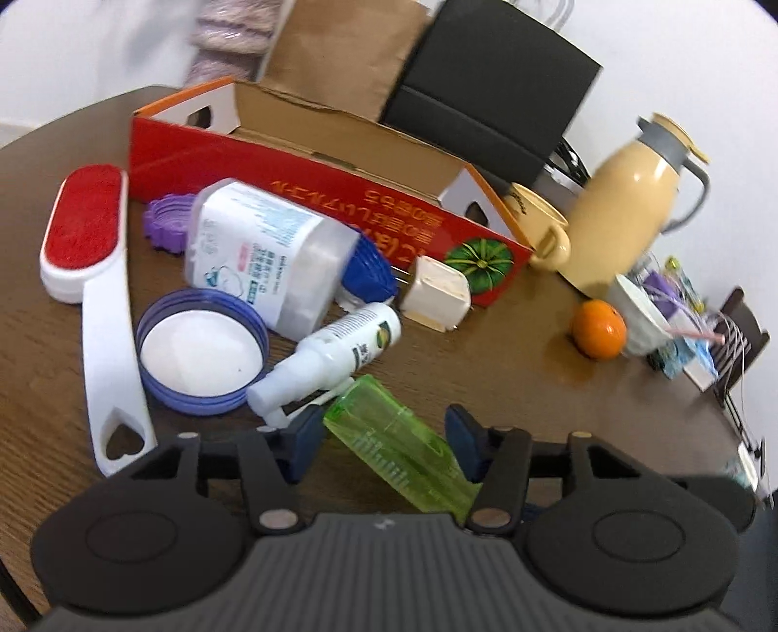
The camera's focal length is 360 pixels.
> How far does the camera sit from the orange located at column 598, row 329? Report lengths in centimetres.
32.9 centimetres
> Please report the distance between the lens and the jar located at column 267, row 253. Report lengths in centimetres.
15.9 centimetres
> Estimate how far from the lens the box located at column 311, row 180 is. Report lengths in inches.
8.8 inches
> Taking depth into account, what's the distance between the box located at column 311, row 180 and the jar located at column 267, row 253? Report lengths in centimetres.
9.2 centimetres
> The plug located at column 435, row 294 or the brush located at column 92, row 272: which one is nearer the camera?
The brush
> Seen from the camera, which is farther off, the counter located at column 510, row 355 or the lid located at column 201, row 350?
The counter
